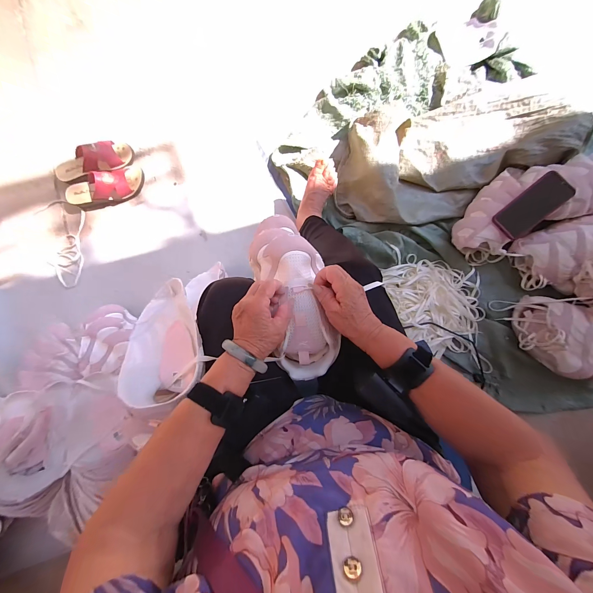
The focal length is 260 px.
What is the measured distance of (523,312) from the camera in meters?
0.730

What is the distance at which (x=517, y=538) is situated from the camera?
178 mm

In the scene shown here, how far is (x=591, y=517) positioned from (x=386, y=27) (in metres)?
1.200

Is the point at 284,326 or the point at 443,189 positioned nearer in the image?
the point at 284,326

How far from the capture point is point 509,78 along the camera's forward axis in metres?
0.790

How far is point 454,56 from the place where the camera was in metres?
0.803

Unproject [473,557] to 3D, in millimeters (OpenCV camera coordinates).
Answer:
(117, 172, 173)

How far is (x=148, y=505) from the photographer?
23.2cm

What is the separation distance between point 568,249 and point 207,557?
97.1 cm

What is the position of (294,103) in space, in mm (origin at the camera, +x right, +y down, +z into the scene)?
(-7, -607, 825)

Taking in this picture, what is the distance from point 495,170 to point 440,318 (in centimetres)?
43.9

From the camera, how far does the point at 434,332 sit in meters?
0.730

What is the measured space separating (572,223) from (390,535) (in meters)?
0.919

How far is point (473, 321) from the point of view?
0.775m

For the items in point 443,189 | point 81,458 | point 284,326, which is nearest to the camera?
point 284,326

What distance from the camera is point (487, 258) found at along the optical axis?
2.524ft

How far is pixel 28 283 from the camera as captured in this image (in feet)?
2.527

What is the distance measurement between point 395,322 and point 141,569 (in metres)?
0.419

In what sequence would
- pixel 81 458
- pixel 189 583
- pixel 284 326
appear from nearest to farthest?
pixel 189 583 < pixel 284 326 < pixel 81 458

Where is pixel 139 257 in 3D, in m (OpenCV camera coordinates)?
(-0.480, -0.118, 0.802)

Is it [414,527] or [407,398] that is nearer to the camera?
[414,527]

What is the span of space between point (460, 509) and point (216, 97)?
3.653ft
